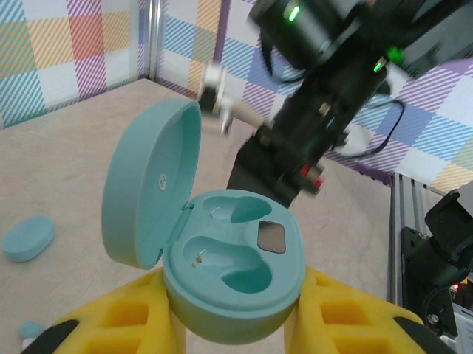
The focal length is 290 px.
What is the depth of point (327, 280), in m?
0.081
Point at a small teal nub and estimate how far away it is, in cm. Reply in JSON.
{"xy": [29, 329], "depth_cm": 28.8}
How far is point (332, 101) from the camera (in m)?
0.236
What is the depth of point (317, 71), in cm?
24.4
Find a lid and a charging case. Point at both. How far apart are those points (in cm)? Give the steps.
Lid: at (151, 188), depth ~ 9.4 cm
Charging case: at (235, 259), depth ~ 8.5 cm
Gap across the image ~ 3.4 cm
Depth gap = 9.4 - 8.5 = 0.9 cm
Total distance = sqrt(gap across the image**2 + depth gap**2) = sqrt(3.4**2 + 0.9**2) = 3.5 cm
